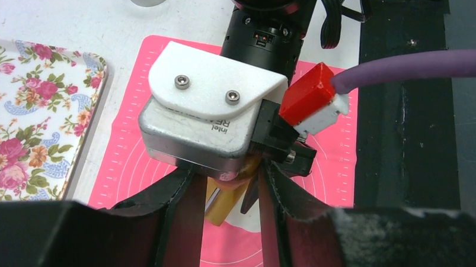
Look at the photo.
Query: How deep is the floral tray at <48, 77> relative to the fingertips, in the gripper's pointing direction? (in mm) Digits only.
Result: 171
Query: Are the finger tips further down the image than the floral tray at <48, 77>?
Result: yes
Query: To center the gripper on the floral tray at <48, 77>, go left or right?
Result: left
